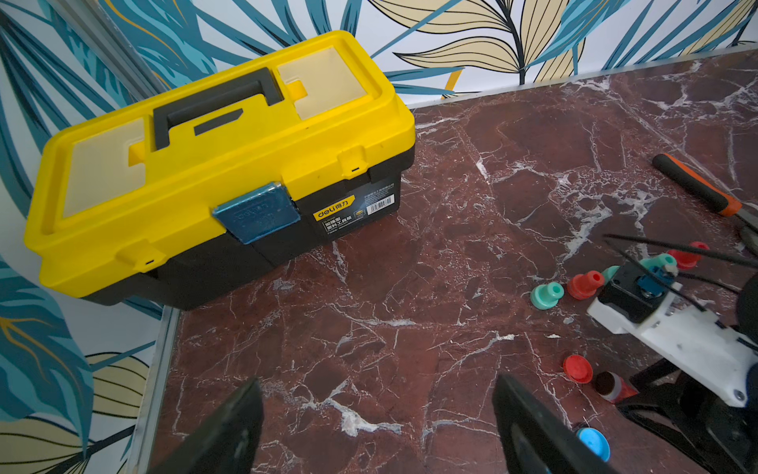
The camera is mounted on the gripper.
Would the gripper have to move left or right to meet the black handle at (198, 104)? left
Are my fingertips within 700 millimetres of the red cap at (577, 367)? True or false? True
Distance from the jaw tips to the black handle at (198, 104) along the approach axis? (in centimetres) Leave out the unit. 24.2
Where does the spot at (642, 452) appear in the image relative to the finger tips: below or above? Below
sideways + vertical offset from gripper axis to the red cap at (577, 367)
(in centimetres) right 22.1 and down 16.7
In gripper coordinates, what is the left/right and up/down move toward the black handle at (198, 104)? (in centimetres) left 18.7 and up 7.8
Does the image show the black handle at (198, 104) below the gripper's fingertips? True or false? False
